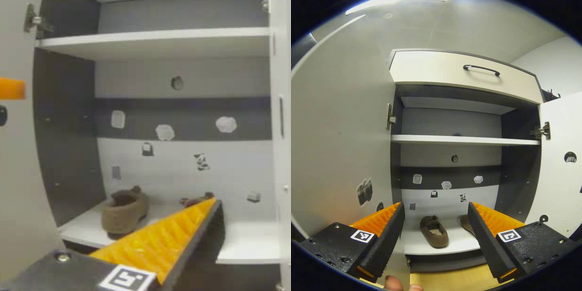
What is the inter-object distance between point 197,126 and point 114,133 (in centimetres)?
23.6

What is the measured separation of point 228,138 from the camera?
0.712m

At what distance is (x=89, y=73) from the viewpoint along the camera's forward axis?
2.571 ft

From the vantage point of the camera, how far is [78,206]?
0.755 metres

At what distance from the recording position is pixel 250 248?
54.2 centimetres

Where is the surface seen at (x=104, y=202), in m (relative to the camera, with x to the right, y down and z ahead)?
(-0.131, 0.185, 0.864)

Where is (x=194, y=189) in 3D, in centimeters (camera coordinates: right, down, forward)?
(12.1, 13.1, 77.7)

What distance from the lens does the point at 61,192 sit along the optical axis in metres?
0.691

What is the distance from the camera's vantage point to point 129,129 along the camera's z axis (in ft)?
2.638

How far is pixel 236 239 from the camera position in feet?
1.952

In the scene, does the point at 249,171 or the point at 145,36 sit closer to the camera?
the point at 145,36

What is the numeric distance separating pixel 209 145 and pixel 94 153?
32.1cm

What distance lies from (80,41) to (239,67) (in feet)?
1.254

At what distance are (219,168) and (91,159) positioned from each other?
0.343 metres

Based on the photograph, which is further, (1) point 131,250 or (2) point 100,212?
(2) point 100,212

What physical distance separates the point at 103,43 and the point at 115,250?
1.552ft

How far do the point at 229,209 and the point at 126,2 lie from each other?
2.158 feet

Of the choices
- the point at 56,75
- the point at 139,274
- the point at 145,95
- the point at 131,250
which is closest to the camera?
the point at 139,274

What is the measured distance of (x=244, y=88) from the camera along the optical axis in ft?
2.194

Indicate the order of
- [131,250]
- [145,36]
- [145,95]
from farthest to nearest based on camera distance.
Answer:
[145,95] > [145,36] > [131,250]

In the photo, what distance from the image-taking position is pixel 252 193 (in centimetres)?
72.2

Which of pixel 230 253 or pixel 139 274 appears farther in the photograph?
pixel 230 253

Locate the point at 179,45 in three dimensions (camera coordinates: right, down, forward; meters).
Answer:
(0.055, -0.200, 0.510)
